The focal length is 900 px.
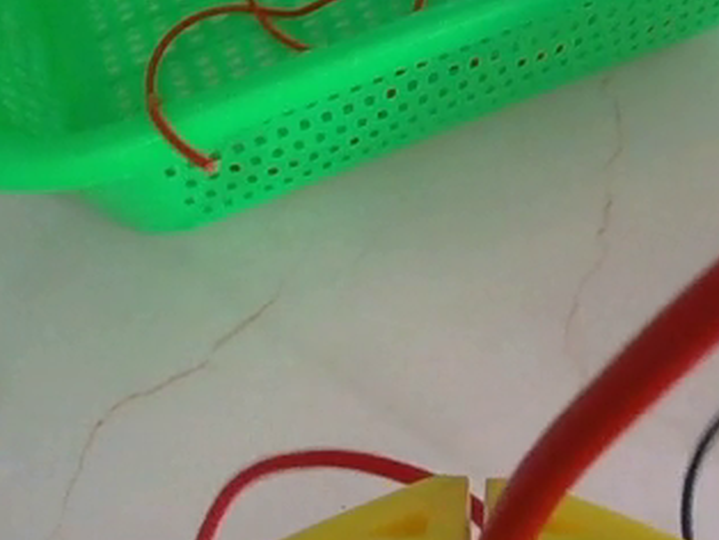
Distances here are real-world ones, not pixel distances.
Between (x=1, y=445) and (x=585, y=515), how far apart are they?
0.867 feet

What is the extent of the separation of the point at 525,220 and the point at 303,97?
111mm

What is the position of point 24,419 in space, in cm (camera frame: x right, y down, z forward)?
(-10.7, 4.8, 31.0)

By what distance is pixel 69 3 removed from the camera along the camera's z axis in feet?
1.275

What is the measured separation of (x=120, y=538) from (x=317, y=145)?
134 mm

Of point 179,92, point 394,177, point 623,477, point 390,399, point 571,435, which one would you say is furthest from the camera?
point 179,92

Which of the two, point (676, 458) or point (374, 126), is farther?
point (374, 126)

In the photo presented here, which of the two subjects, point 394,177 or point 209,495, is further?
point 394,177

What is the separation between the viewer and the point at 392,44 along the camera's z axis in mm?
239

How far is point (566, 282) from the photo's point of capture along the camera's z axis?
1.001 ft

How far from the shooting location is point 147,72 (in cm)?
35.3

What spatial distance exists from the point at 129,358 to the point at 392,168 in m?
0.113

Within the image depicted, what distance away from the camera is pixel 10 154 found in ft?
0.790

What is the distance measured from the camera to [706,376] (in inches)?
11.14

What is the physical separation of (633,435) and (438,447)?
2.39 inches

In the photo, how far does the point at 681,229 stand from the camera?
1.011ft

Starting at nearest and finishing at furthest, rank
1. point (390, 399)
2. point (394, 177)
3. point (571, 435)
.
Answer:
point (571, 435)
point (390, 399)
point (394, 177)

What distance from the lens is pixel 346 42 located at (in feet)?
0.795

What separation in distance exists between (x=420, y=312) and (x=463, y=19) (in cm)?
10.7

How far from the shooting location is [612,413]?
55 mm

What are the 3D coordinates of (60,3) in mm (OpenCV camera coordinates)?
(-125, -112, 386)

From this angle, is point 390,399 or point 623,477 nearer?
point 623,477

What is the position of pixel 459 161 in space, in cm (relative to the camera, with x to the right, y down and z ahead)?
(3.8, -4.1, 33.4)
